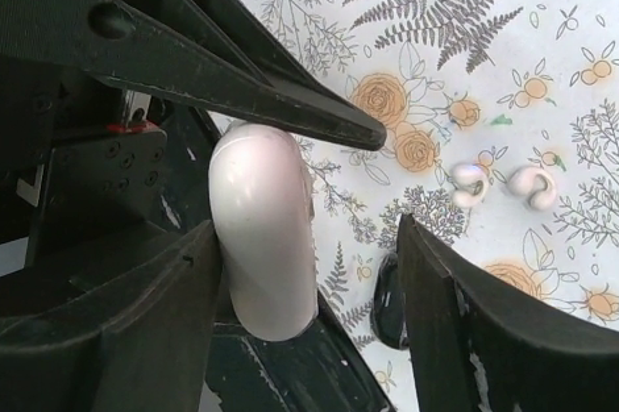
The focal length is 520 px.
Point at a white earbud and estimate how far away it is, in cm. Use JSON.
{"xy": [523, 184], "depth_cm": 30.9}
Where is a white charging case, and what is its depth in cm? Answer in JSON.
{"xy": [260, 184], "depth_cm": 13.0}
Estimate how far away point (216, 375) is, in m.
0.413
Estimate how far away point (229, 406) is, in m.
0.409
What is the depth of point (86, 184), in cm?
17.0
